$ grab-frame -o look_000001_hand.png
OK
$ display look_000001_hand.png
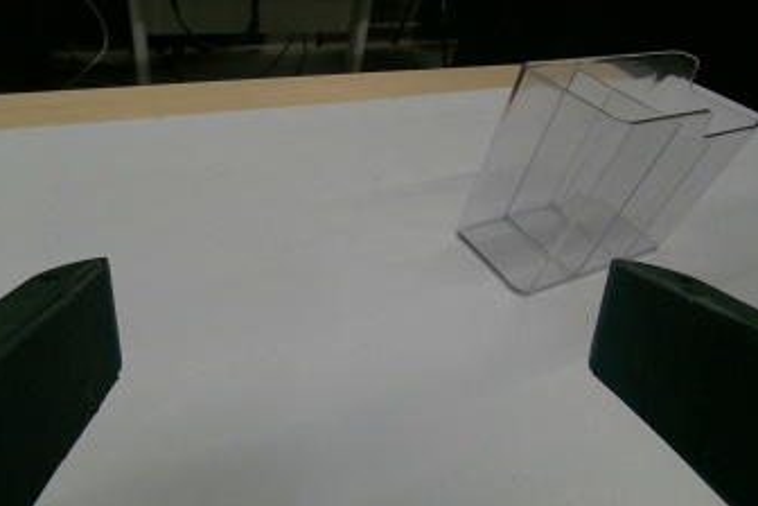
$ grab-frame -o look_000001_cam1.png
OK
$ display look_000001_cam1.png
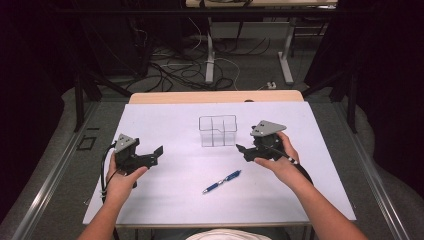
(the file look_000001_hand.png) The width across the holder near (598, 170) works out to 6.1 inches.
